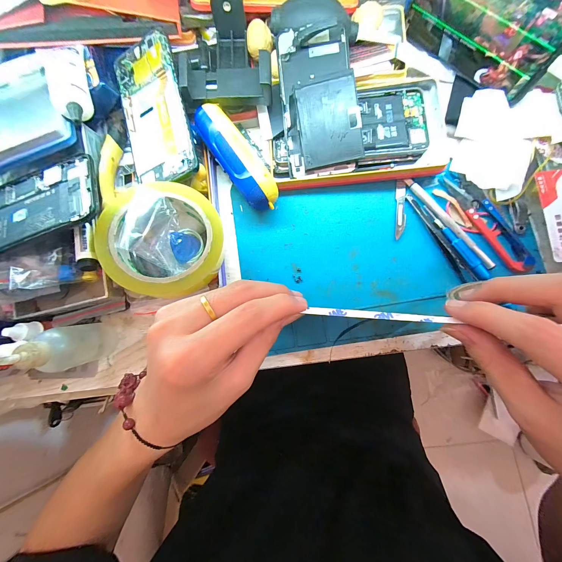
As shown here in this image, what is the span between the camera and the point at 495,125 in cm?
24.7

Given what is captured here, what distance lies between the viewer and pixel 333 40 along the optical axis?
0.788 feet

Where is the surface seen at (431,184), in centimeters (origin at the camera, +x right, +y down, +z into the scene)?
(16.1, -10.3, 26.2)

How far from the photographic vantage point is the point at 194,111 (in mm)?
242

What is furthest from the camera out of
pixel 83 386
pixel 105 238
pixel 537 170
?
pixel 83 386

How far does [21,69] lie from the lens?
0.984 feet

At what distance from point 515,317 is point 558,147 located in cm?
21.3

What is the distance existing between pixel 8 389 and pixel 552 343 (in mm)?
457

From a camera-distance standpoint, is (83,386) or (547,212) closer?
(547,212)

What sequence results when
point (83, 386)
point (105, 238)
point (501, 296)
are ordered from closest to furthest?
1. point (501, 296)
2. point (105, 238)
3. point (83, 386)

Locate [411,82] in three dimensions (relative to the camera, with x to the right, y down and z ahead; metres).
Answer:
(0.142, -0.215, 0.266)

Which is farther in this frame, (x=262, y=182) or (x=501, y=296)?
(x=262, y=182)

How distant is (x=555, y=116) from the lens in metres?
0.23

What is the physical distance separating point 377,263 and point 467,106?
0.596 ft

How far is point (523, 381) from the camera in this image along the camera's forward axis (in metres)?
0.14

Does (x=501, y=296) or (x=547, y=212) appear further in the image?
(x=547, y=212)

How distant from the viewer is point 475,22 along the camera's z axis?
0.23 metres

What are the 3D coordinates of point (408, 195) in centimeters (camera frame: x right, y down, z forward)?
(13.3, -9.0, 25.8)

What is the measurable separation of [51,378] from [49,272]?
12.7 cm

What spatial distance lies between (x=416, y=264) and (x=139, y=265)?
26.9 centimetres

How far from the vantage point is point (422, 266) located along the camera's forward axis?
0.25 metres

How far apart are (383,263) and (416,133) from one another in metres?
0.14

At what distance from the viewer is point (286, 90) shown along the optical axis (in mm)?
248
